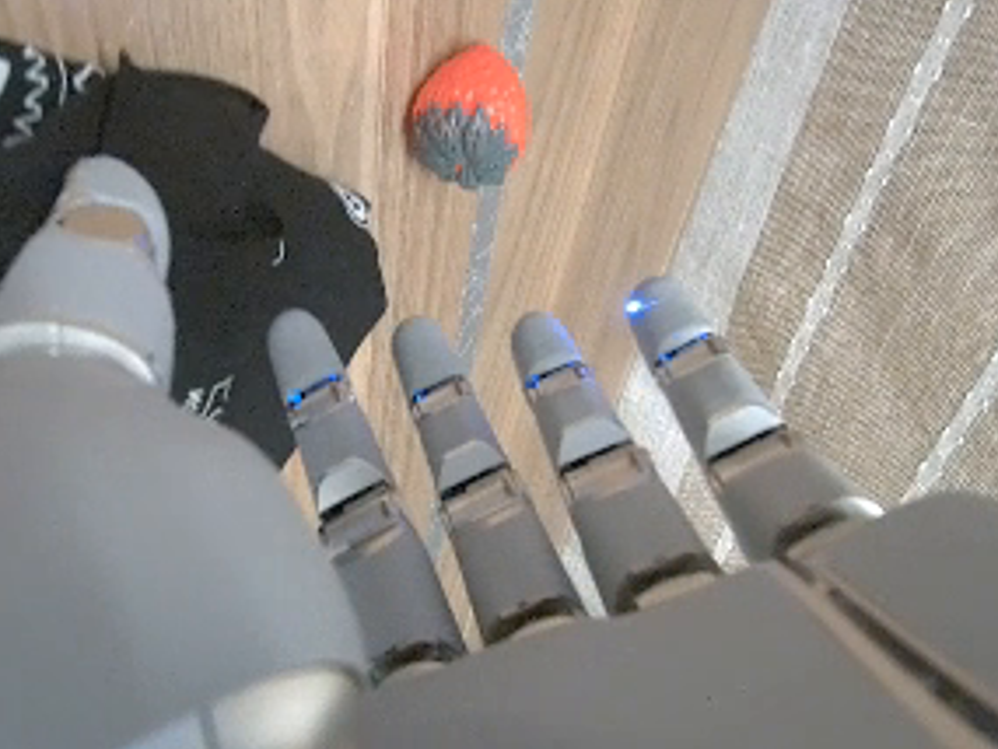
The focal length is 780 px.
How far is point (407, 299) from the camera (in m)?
0.346
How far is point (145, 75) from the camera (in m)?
0.192
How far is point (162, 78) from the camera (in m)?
0.194
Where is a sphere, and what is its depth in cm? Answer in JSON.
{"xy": [470, 113], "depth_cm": 26.1}
